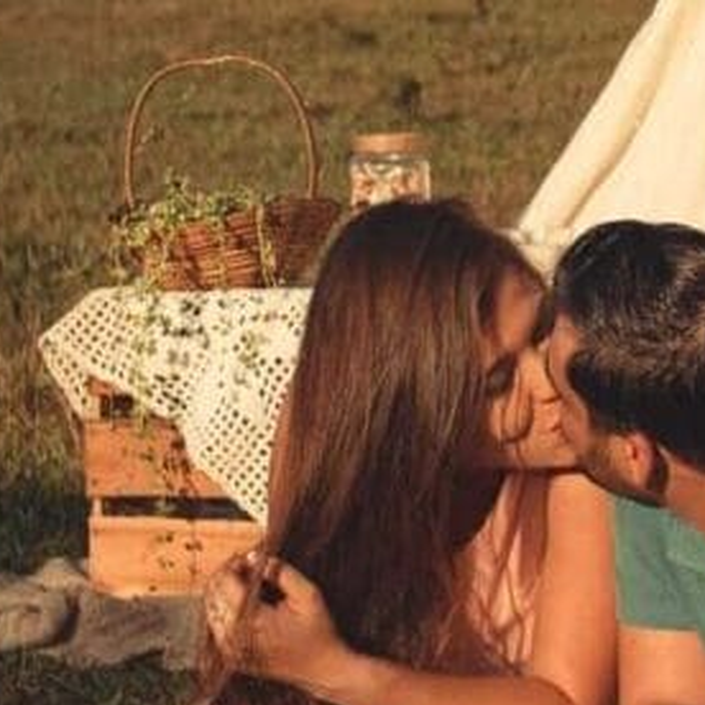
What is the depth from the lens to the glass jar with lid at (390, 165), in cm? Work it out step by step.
Opposite edges: (348, 170), (432, 170)
Physical size across the view ≈ 14.3 cm
Size in pixels = 432 - 348 = 84 px
Focal length ≈ 3240 px
Depth = focal length * physical size / size in pixels = 3240 * 14.3 / 84 = 551.6 cm
